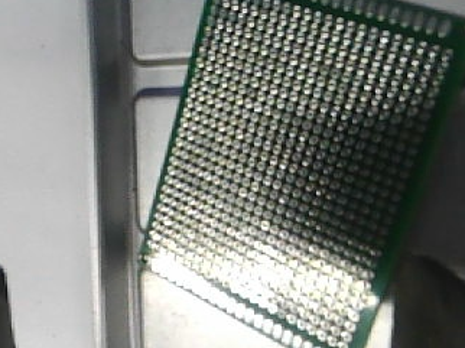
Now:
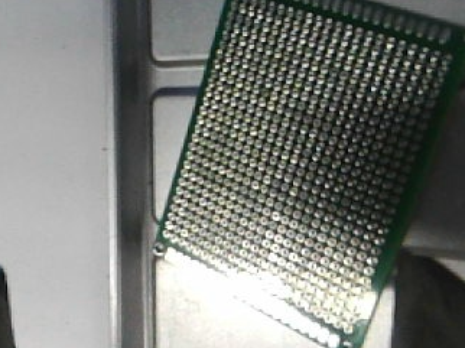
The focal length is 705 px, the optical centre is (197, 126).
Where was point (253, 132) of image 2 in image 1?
[239, 135]
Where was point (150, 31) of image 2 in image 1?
[131, 27]
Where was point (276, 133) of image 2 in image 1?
[264, 136]
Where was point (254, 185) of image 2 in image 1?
[242, 192]
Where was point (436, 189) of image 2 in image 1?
[437, 197]
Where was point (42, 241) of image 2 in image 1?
[26, 251]
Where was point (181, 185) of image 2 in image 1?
[165, 192]
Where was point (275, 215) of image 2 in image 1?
[264, 225]
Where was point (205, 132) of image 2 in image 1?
[190, 135]
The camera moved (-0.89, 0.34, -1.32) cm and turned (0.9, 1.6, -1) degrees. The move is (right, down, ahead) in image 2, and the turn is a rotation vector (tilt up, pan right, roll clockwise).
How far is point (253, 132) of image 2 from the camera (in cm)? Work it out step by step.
Same point in image 1: (239, 135)
Lens distortion: small
With the camera's turn undone = (239, 135) rotated by (-0.9, -1.6, 1) degrees = (219, 147)
Disparity in x = 219 - 253 = -34 px
Pixels from centre = 219 - 197 = 22 px
Depth = (focal length · move right - pixels from centre · move ahead) / disparity = (705 · (-0.89) - 22 · (-1.32)) / (-34) = (-627.45 - (-29.04)) / (-34) = -598.41 / (-34) = 17.6 cm
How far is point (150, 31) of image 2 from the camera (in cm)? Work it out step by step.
Same point in image 1: (131, 27)
Lens distortion: small
With the camera's turn undone = (131, 27) rotated by (-0.9, -1.6, 1) degrees = (113, 37)
Disparity in x = 113 - 150 = -37 px
Pixels from centre = 113 - 197 = -84 px
Depth = (focal length · move right - pixels from centre · move ahead) / disparity = (705 · (-0.89) - (-84) · (-1.32)) / (-37) = (-627.45 - 110.88) / (-37) = -738.33 / (-37) = 20.0 cm
